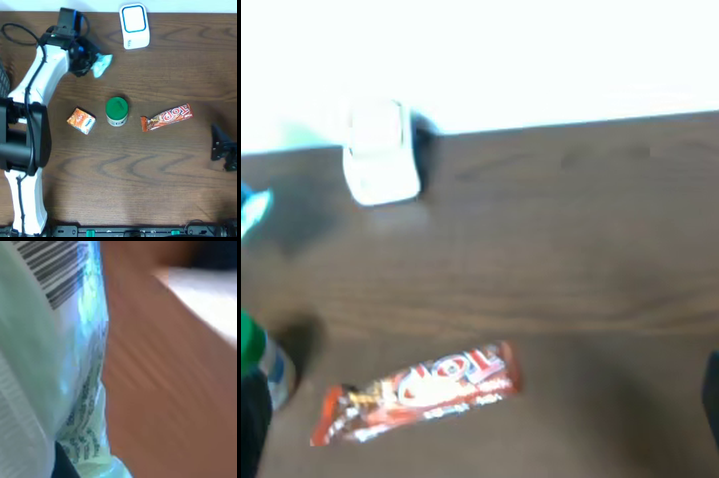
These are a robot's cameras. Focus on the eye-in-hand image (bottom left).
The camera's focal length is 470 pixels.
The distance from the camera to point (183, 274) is 22.7 centimeters.
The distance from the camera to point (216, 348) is 29.2 centimeters.
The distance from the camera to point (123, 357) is 23.7 centimeters.
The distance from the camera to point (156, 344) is 25.0 centimeters.
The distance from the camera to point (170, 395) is 28.0 centimeters.
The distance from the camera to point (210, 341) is 28.4 centimeters.
